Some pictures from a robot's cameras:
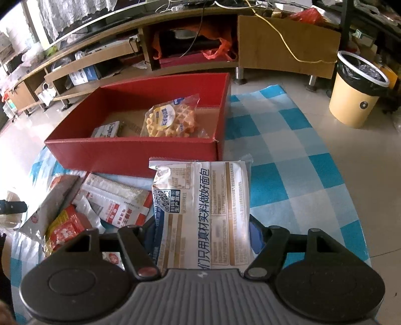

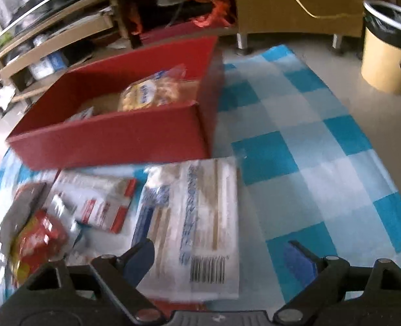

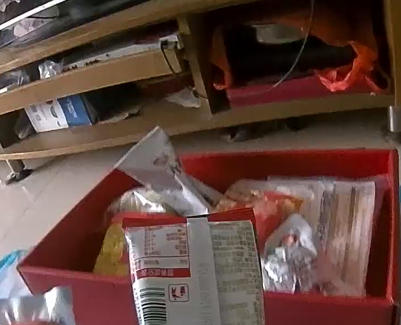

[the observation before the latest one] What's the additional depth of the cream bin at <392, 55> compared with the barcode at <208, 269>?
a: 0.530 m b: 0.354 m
b
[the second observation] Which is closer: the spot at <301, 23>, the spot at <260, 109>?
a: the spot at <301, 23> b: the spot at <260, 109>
b
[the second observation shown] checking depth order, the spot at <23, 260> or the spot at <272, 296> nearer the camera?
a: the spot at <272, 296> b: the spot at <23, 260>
a
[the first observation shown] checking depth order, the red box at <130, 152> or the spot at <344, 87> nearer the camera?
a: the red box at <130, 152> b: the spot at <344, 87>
a
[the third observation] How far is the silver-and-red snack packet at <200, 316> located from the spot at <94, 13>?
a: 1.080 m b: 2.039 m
a
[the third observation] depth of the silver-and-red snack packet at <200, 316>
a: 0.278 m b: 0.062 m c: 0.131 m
c
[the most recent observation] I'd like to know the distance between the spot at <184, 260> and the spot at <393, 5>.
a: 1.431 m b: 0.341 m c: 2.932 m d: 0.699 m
d
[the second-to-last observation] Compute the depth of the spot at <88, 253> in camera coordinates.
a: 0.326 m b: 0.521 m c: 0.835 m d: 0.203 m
d
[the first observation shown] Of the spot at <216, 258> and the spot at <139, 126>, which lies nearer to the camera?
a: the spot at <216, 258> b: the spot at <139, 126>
a
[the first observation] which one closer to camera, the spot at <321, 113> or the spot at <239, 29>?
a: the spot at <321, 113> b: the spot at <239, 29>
b
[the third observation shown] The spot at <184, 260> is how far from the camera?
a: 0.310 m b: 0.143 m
b
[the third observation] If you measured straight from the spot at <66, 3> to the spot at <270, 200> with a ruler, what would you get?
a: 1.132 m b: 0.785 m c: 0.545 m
a
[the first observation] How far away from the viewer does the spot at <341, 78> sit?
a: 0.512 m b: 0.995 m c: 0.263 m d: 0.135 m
a
